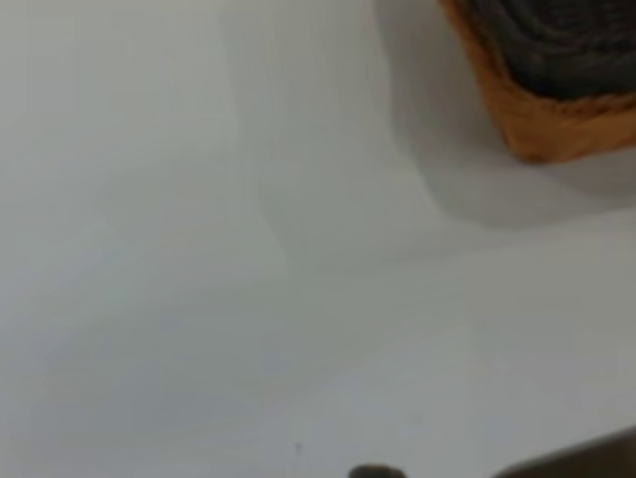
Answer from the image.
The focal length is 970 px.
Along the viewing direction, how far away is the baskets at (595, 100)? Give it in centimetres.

44.7 centimetres

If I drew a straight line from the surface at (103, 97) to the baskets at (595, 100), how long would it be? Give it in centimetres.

26.8 centimetres

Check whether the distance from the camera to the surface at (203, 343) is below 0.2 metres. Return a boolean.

False

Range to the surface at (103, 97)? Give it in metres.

0.555 metres

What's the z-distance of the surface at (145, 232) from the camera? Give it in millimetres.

517 millimetres

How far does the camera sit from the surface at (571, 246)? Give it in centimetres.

51.8 centimetres

